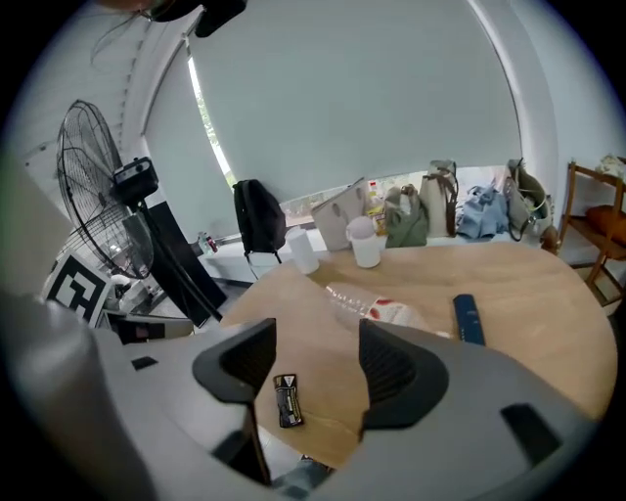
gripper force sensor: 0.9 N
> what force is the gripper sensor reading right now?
the gripper force sensor reads 0.9 N.
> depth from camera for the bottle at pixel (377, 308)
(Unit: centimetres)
20.6
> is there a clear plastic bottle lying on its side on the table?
yes, a clear plastic bottle is lying on its side on the table.
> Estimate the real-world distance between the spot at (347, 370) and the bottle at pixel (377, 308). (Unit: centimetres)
10.8
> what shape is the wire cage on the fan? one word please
round
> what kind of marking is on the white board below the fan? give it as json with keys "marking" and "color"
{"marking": "blocky square marker pattern", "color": "black"}
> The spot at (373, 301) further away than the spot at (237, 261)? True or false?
False.
